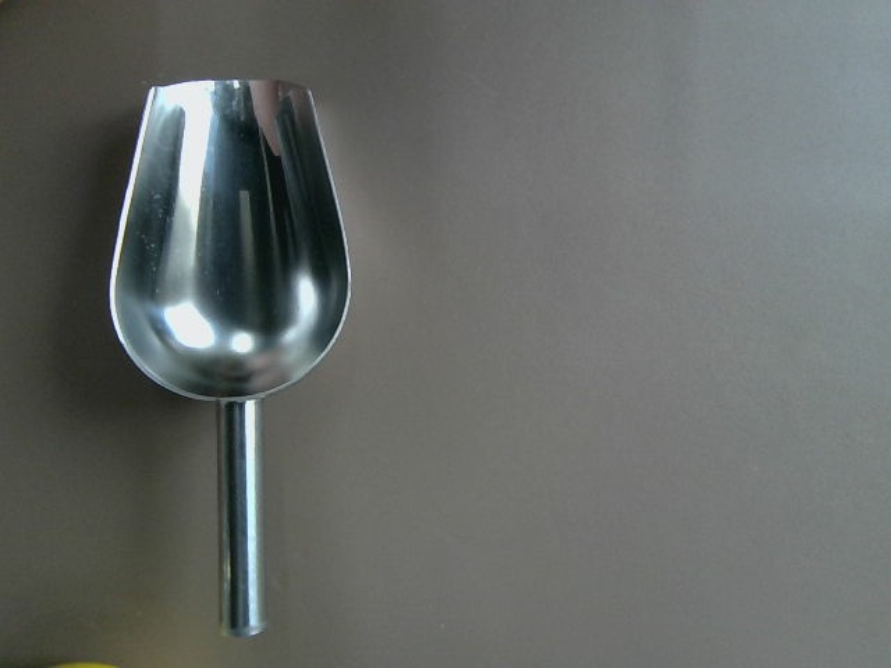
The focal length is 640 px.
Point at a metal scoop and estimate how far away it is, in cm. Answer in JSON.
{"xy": [230, 272], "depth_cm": 28.6}
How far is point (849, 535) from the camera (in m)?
0.332
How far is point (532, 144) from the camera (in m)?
0.309
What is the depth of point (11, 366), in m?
0.299
